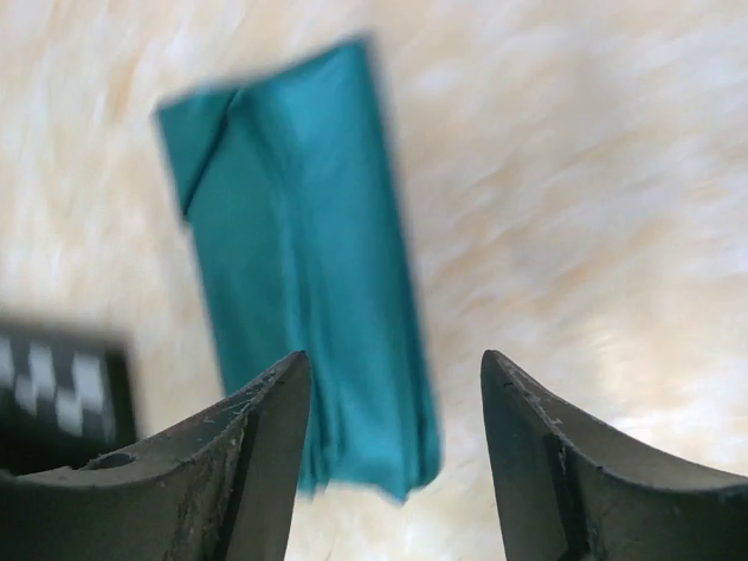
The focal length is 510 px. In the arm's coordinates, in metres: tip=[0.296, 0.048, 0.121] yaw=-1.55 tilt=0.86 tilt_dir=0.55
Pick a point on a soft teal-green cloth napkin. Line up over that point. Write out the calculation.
Soft teal-green cloth napkin: at (277, 150)
Where the gripper would land: (514, 299)
Error right in the picture ~ -0.142 m
Error up in the picture ~ 0.075 m
Picture right, in the arm's axes = (cos(yaw), sin(yaw)) = (cos(-1.55), sin(-1.55)) = (0.021, -1.000)
Picture up, in the arm's axes = (-sin(yaw), cos(yaw)) = (1.000, 0.021)
Move = error right * picture right + error up * picture up = -0.142 * (0.021, -1.000) + 0.075 * (1.000, 0.021) = (0.072, 0.144) m
Target = tip + move = (0.296, 0.048) + (0.072, 0.144) = (0.368, 0.192) m
Distance to move = sqrt(0.072**2 + 0.144**2) = 0.161 m
Already lined up (within 0.02 m)? 0.161 >= 0.02, so no
